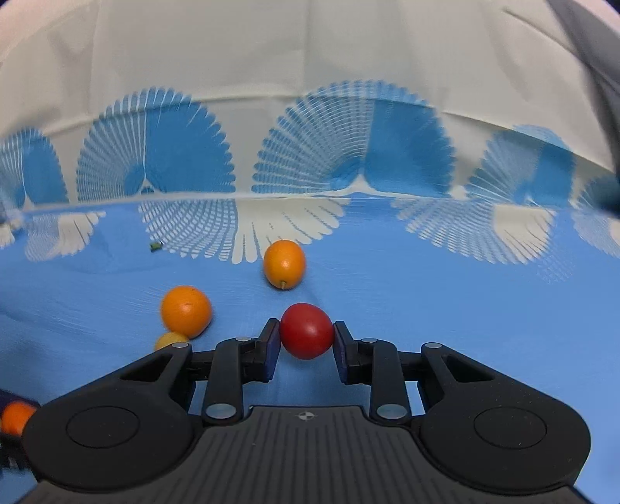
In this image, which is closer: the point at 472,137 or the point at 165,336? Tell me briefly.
Closer: the point at 165,336
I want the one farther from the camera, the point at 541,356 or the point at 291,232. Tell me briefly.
The point at 291,232 is the more distant one.
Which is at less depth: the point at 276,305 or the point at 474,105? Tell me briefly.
Pretty sure it's the point at 276,305.
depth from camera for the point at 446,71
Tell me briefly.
I'd say 28.8 centimetres.
